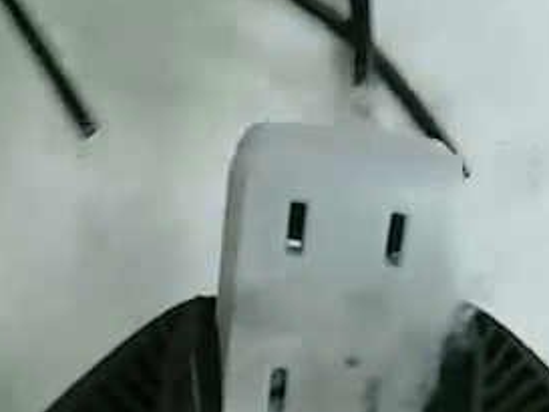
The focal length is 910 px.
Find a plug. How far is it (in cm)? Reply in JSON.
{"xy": [340, 284], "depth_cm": 12.4}
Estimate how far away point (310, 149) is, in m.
0.121
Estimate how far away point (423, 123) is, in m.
0.199
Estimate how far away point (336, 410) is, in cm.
13.0
